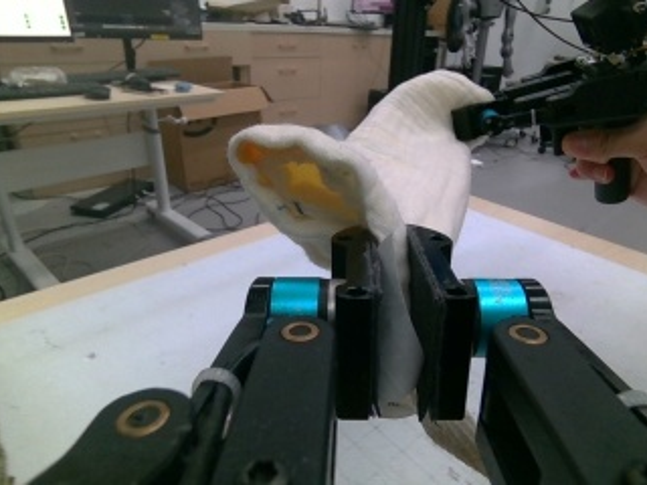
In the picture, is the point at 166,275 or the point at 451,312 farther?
the point at 166,275

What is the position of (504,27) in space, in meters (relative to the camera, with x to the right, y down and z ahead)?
(1.599, -1.904, 3.771)

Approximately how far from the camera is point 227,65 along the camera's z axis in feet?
8.631

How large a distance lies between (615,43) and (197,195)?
236.0 cm

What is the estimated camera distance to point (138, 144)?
190.5 cm

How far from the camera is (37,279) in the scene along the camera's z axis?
1533mm

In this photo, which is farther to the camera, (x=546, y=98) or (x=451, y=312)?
(x=546, y=98)

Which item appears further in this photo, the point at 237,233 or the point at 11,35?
the point at 11,35

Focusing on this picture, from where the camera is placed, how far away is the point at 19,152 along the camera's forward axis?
1627mm

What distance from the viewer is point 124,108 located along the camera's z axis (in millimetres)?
1400

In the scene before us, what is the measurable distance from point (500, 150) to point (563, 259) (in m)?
3.447

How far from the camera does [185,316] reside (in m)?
0.408

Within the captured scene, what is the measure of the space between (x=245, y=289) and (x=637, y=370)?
14.20 inches

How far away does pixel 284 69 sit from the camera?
293.8 centimetres

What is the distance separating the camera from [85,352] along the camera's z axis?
36.3cm

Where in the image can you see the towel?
(401, 192)

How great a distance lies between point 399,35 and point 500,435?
64.52 inches

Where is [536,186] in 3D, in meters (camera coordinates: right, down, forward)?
(1.423, -0.371, 2.850)
